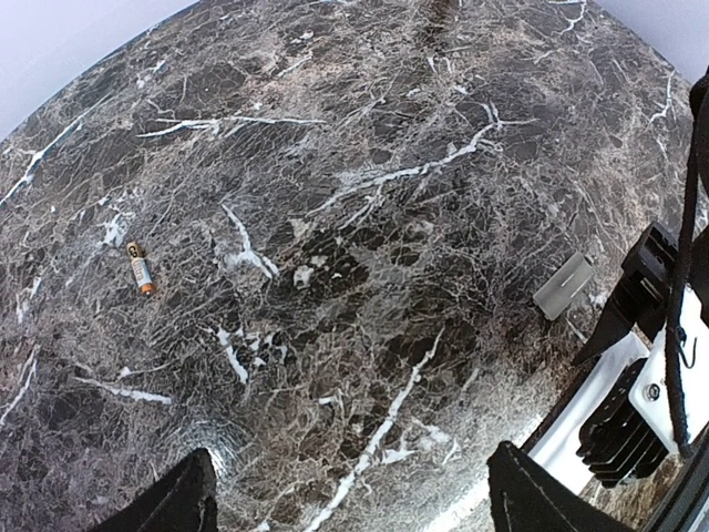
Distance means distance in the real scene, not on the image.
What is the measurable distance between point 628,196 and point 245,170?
13.30 inches

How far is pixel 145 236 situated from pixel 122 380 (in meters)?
0.109

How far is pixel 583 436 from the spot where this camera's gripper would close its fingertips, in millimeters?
90

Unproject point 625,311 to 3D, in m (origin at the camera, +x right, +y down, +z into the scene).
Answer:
(0.146, 0.023, 0.160)

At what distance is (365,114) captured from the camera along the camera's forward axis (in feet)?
0.981

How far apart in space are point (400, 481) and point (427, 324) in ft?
0.337

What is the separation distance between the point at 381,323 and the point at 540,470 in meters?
0.172

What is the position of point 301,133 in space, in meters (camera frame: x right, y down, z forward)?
(-0.035, -0.108, 0.292)

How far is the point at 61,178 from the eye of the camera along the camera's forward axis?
11.11 inches

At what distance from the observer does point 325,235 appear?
0.859 feet

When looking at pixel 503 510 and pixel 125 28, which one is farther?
pixel 125 28

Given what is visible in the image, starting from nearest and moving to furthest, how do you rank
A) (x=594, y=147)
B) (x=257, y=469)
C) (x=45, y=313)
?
(x=257, y=469) < (x=45, y=313) < (x=594, y=147)

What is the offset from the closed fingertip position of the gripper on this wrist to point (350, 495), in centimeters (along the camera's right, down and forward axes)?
(0.1, 8.6, 11.2)

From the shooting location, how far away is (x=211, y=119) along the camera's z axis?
299mm

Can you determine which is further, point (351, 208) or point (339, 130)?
point (339, 130)

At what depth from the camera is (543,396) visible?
0.735 ft

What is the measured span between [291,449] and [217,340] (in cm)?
8.5

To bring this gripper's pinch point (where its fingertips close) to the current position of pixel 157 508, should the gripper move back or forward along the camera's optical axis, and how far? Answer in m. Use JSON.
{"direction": "back", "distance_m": 0.032}

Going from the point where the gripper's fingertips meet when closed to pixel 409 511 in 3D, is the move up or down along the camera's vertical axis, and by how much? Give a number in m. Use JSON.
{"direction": "down", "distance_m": 0.097}

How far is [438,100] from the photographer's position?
307 mm

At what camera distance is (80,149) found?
0.962 feet

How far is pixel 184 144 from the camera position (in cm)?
29.0

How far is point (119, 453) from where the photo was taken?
8.20 inches

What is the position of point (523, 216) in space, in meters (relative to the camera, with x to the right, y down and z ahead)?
(0.137, -0.039, 0.269)

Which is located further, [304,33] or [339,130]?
[304,33]

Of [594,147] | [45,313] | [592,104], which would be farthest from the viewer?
[592,104]

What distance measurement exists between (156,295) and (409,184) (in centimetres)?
20.1
